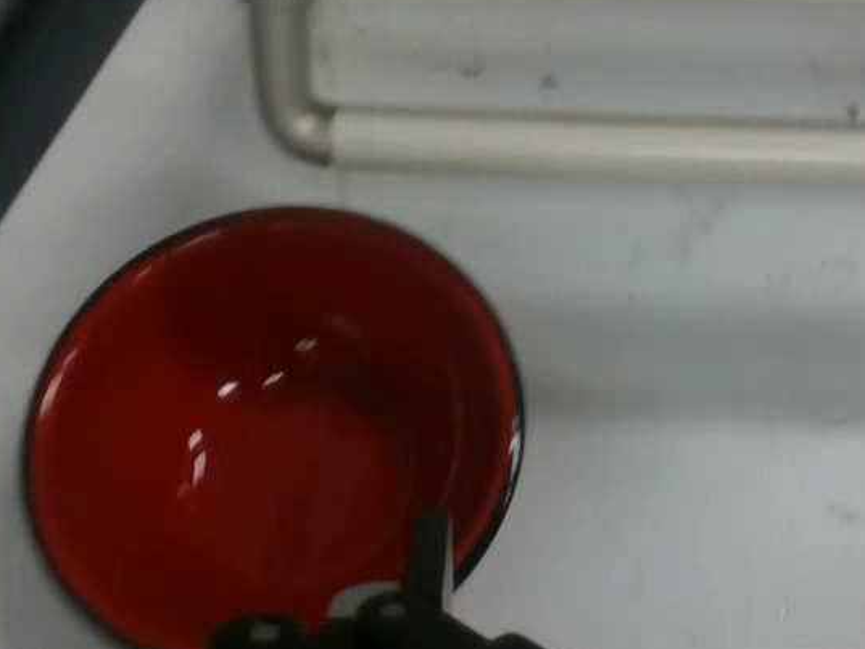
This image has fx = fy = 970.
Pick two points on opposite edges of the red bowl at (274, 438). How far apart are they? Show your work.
Real size ≈ 15.0 cm
Opposite edges: (27, 500), (508, 344)
Size in pixels = √((508 - 27)² + (500 - 344)²) = 506 px
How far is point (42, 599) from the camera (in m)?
0.340
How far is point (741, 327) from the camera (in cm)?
38.6
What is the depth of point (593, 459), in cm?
36.4
